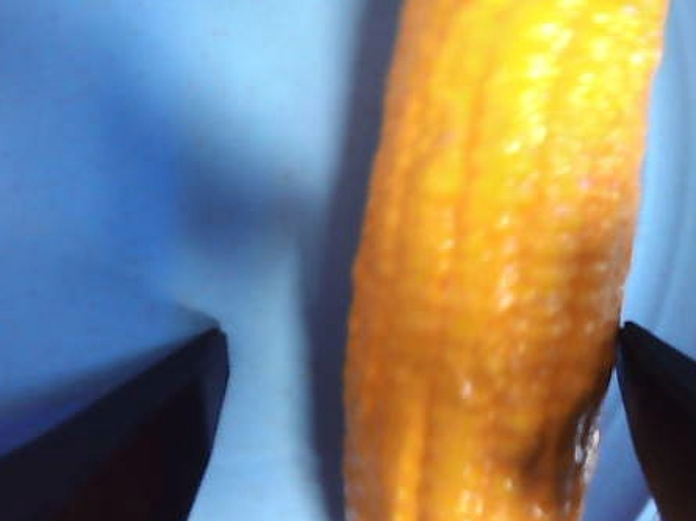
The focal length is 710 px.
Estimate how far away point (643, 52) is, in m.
0.118
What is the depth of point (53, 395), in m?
0.117
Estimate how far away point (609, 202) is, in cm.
11.4
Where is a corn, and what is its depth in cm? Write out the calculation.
Pixel: (491, 268)
Edges: (369, 199), (631, 245)
Span in pixels = sqrt((631 - 369)^2 + (245 - 199)^2) = 266 px
Real span: about 4.4 cm
Distance = focal length * real span / span in pixels = 710 * 4.4 / 266 = 11.7 cm
